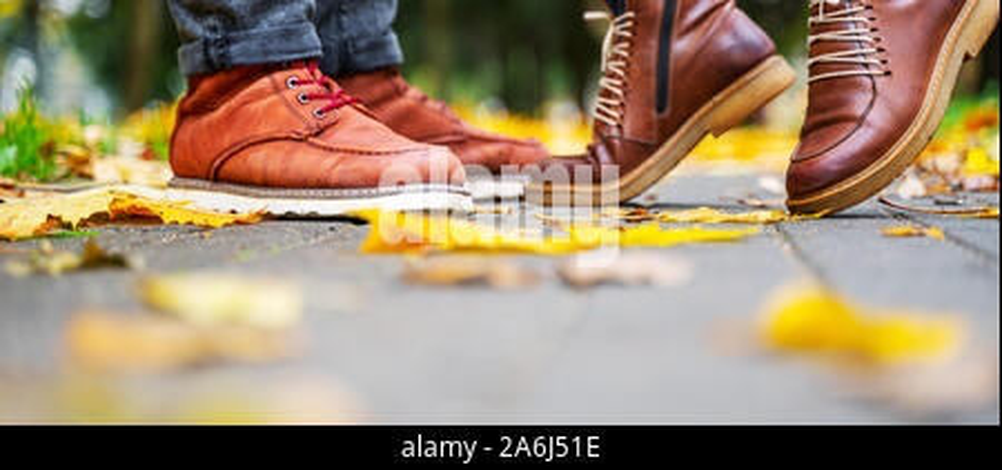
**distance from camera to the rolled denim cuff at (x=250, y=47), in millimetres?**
about 1387 millimetres

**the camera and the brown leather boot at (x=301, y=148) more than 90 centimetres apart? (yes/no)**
yes

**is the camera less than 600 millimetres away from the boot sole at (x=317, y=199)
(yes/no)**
no

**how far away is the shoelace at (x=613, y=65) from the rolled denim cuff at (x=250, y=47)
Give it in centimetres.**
about 38.1 centimetres

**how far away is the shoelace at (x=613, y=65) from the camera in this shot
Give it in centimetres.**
about 147.7 centimetres

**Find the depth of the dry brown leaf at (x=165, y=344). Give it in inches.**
about 34.1 inches

